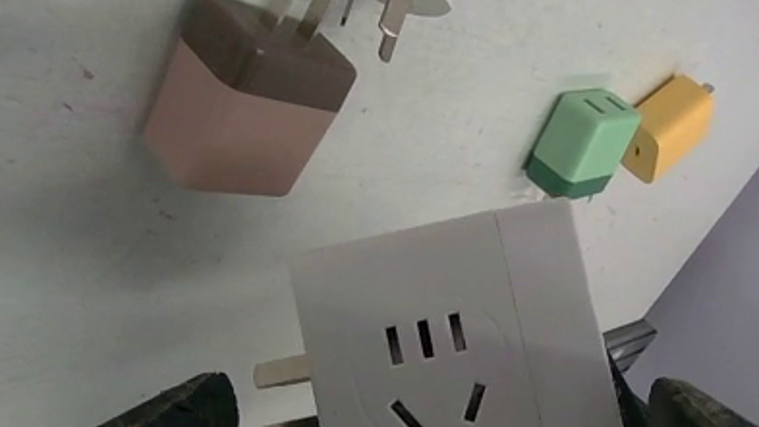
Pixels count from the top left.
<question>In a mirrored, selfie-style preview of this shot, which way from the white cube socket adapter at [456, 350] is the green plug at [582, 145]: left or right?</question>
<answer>left</answer>
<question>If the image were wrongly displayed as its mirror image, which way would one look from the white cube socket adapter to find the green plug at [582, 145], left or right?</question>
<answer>left</answer>
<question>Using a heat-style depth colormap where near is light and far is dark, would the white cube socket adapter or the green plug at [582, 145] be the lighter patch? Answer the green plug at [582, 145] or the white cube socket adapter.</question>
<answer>the white cube socket adapter</answer>
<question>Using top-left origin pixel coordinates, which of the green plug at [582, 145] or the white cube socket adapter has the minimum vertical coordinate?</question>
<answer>the green plug</answer>
